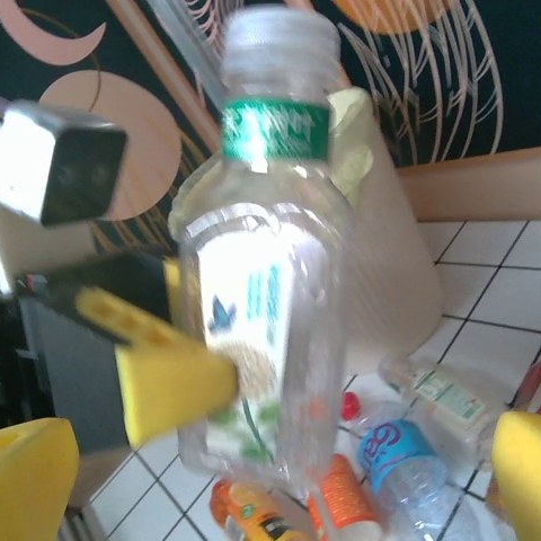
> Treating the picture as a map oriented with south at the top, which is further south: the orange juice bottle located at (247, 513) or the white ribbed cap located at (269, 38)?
The white ribbed cap
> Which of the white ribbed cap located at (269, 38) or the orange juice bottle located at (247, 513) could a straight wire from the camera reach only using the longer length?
The orange juice bottle
